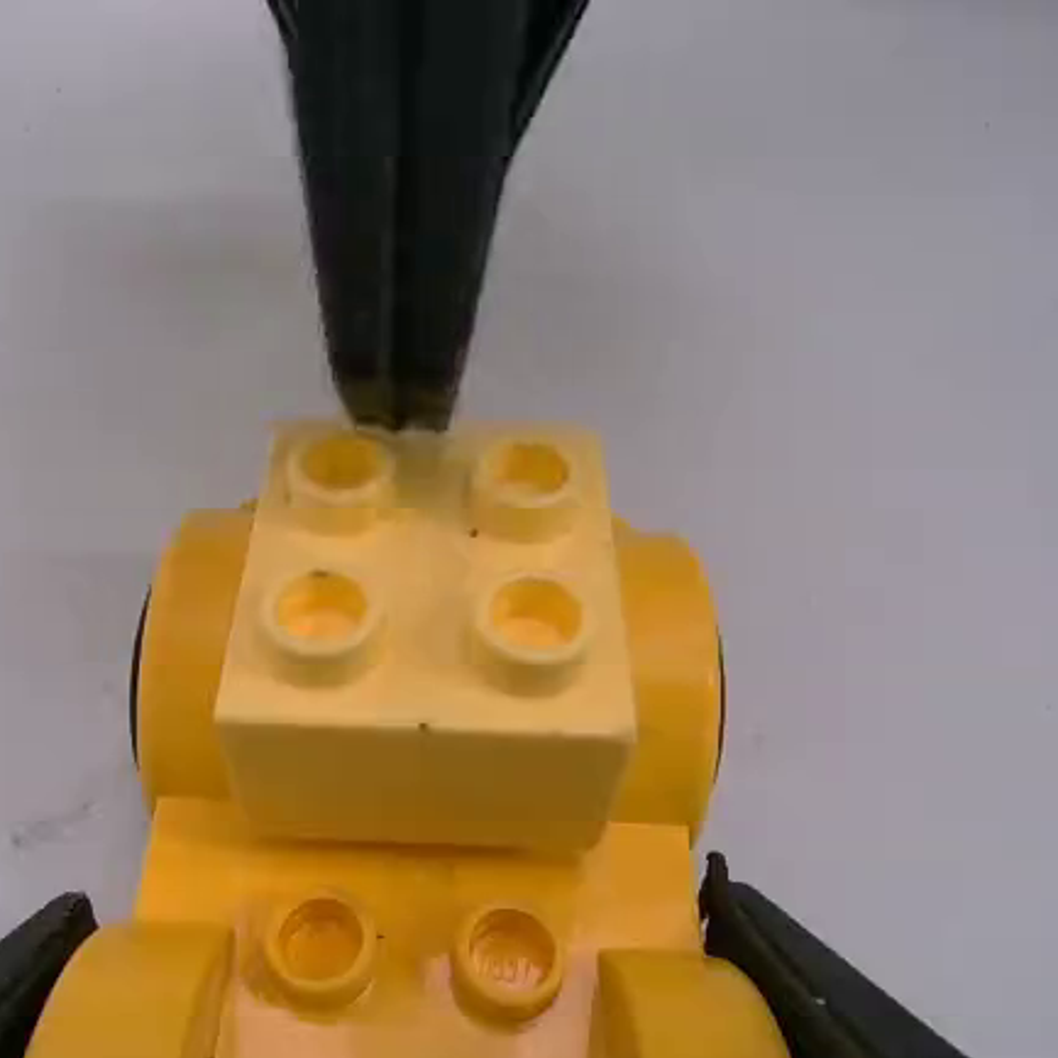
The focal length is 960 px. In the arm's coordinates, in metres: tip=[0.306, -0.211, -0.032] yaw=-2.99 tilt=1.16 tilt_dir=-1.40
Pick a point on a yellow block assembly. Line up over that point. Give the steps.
Yellow block assembly: pixel (423, 790)
Spot straight below the gripper: (402, 941)
Gap right in the picture ≈ 0.002 m
Gap up in the picture ≈ 0.003 m
Picture right, in the arm's axes = (cos(yaw), sin(yaw)) = (cos(-2.99), sin(-2.99)) = (-0.989, -0.151)
Picture up, in the arm's axes = (-sin(yaw), cos(yaw)) = (0.151, -0.989)
Move = gap right × picture right + gap up × picture up = 0.002 × (-0.989, -0.151) + 0.003 × (0.151, -0.989) = (-0.002, -0.003) m
Target = tip + move = (0.306, -0.211) + (-0.002, -0.003) = (0.304, -0.214) m
Distance to move = √((-0.002)² + (-0.003)²) = 0.004 m
Lined up already (within 0.02 m)? 0.004 < 0.02, so yes
